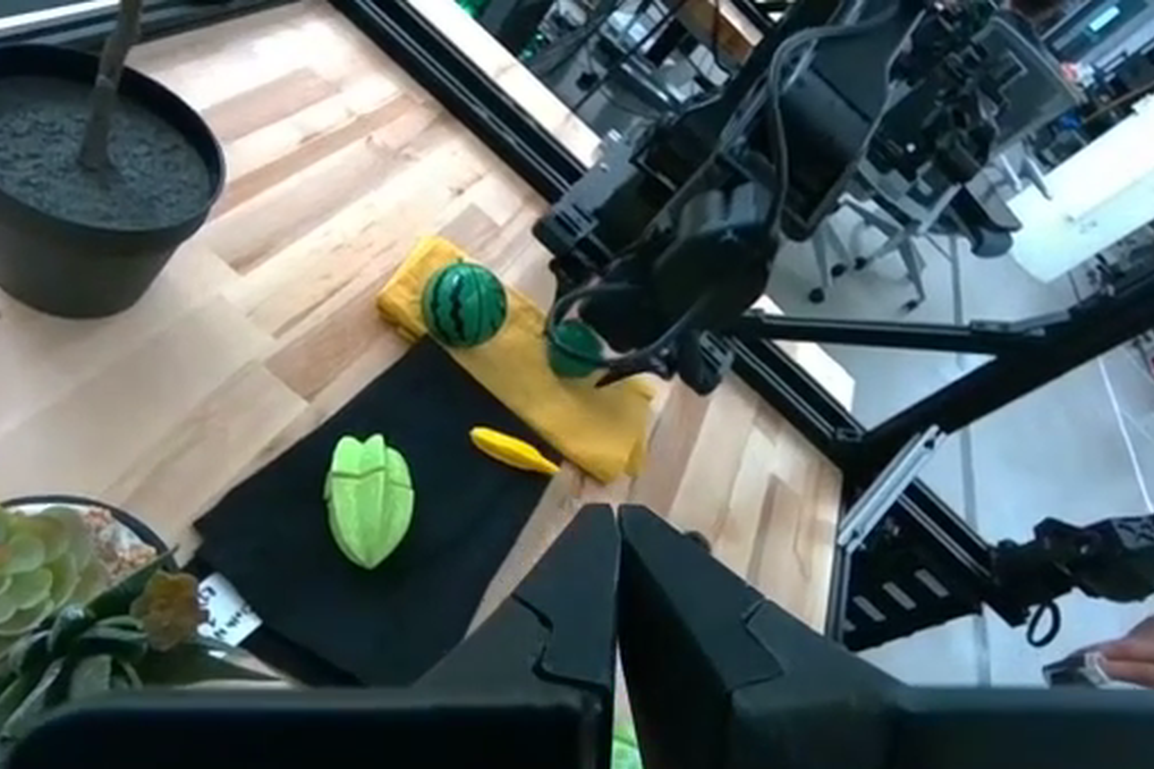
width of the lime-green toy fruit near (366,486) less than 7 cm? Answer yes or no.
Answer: yes
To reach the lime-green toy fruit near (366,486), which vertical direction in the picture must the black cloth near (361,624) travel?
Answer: up
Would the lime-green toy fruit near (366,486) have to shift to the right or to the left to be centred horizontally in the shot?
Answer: right
